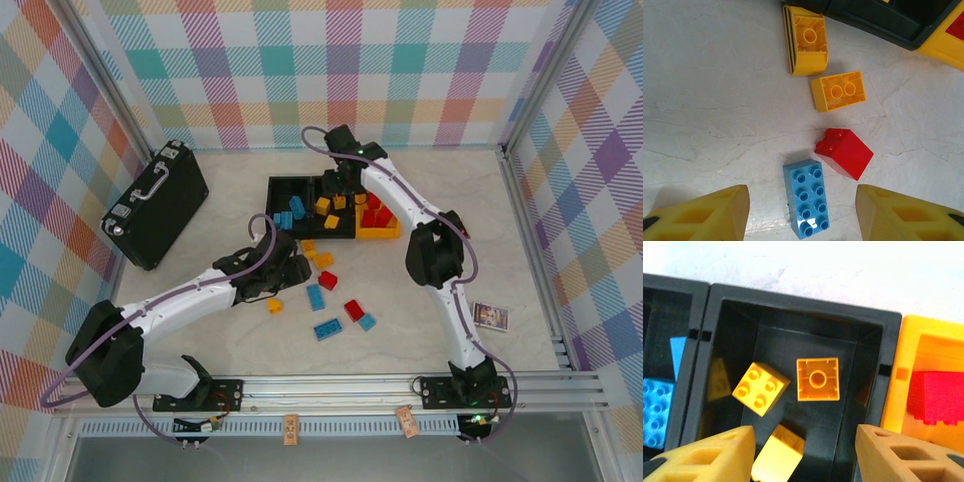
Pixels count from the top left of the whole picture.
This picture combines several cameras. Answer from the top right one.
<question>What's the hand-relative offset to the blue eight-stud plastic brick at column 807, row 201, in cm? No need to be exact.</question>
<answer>right 1 cm, down 7 cm, forward 6 cm</answer>
